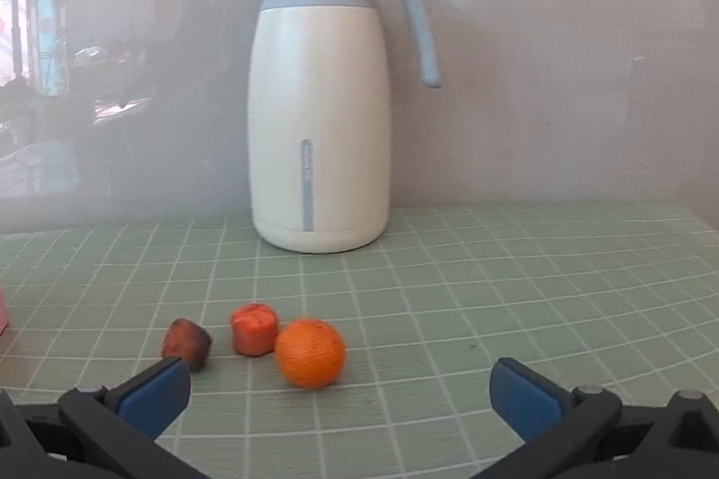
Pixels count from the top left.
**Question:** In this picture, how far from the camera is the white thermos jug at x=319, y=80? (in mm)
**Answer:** 349 millimetres

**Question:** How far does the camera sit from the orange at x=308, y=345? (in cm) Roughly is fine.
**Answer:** 24 centimetres

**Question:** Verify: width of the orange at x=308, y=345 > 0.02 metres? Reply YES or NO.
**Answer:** YES

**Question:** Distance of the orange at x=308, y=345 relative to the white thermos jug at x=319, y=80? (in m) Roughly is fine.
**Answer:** 0.21 metres

